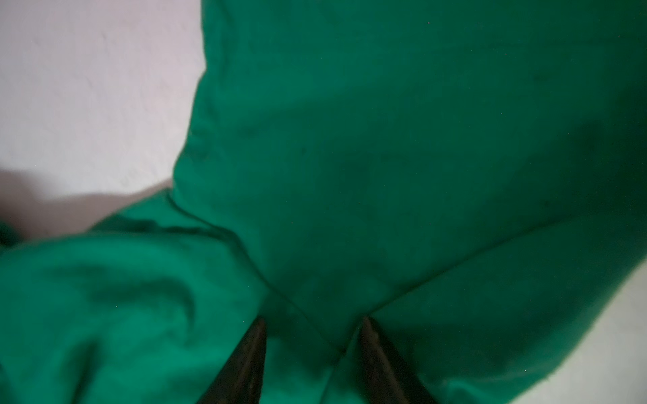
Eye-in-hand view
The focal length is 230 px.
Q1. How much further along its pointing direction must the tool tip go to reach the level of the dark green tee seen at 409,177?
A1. 21 mm.

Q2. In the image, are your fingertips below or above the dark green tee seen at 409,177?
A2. Below.

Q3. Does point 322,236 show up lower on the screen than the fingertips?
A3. No.

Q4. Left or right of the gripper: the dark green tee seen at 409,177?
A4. Right.

